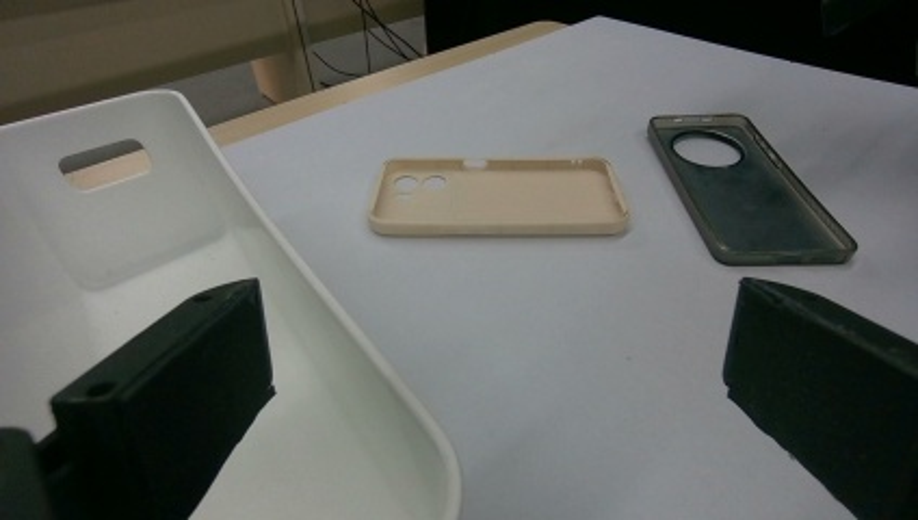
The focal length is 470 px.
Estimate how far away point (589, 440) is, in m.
0.20
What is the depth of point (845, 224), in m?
0.30
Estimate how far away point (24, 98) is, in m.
1.27
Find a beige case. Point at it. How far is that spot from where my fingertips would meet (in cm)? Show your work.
Where the fingertips would meet: pixel (498, 291), depth ~ 11.4 cm
Beige case: pixel (440, 196), depth ~ 33.5 cm
Ahead = object depth - fingertip depth = 33.5 - 11.4 = 22.1 cm
Right of the fingertips ~ -2.2 cm
Down from the fingertips ~ -5.3 cm
Straight-line distance = sqrt(ahead**2 + right**2 + down**2) = sqrt(22.1**2 + (-2.2)**2 + (-5.3)**2) = 22.8 cm
